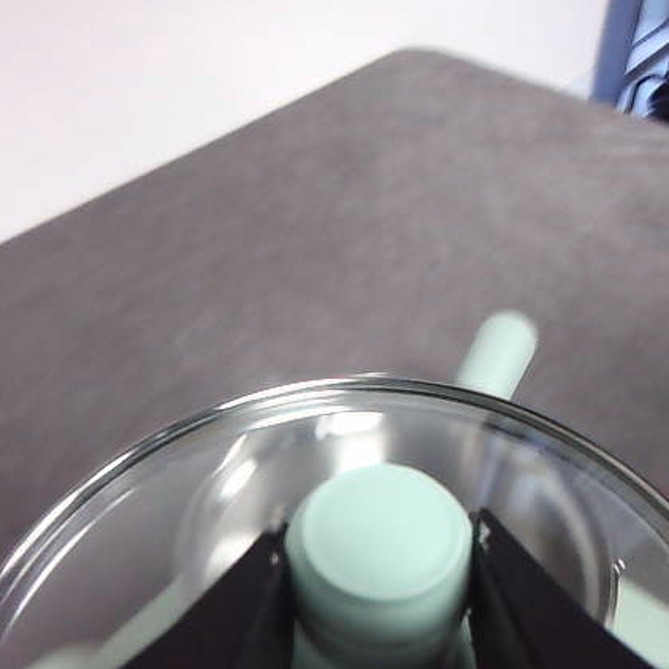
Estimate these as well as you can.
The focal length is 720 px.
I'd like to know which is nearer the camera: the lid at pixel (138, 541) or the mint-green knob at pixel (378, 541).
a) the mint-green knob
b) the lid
a
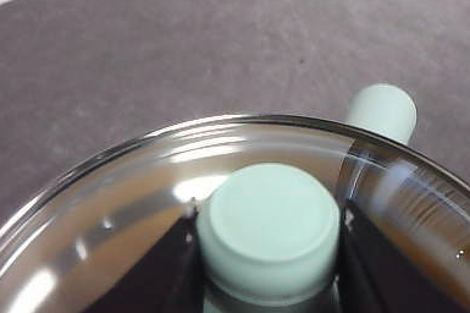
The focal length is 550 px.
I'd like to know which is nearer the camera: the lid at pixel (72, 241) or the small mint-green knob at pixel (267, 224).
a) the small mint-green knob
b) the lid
a
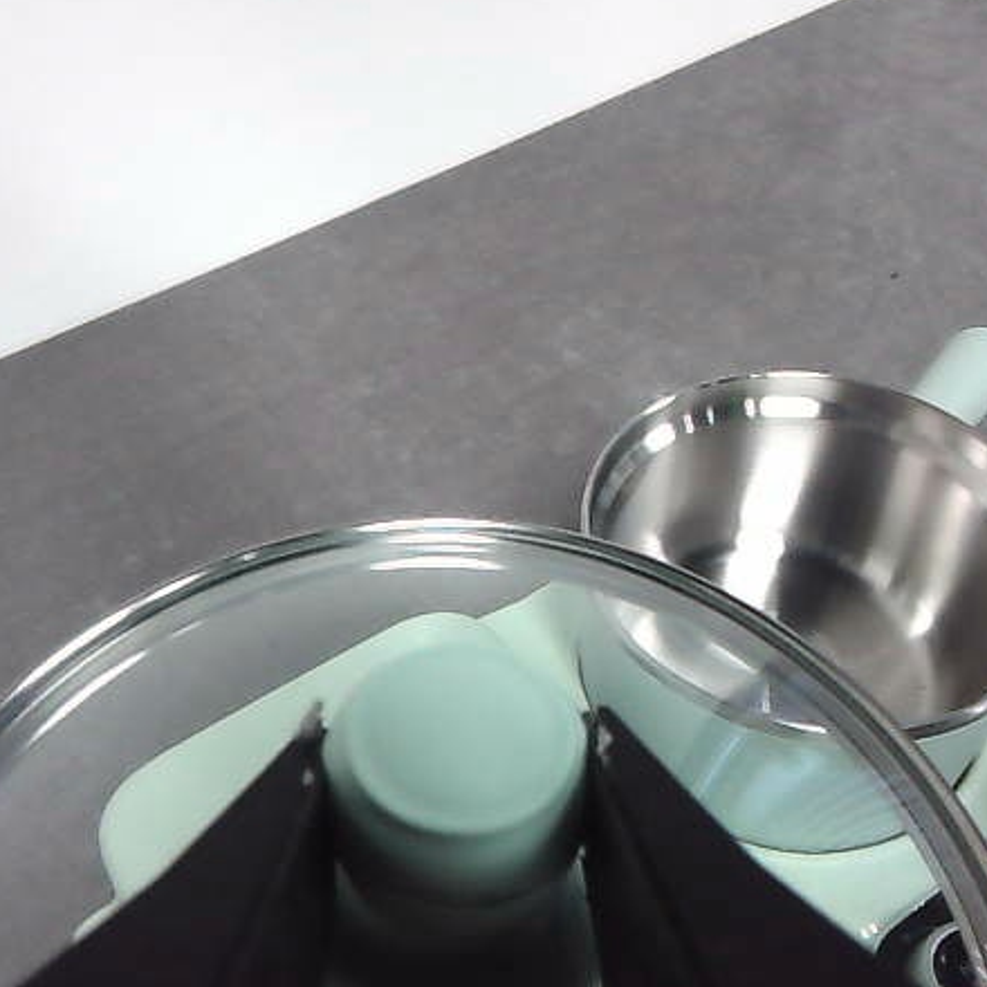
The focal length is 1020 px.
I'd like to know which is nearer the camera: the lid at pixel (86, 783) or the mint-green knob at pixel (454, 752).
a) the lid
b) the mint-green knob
b
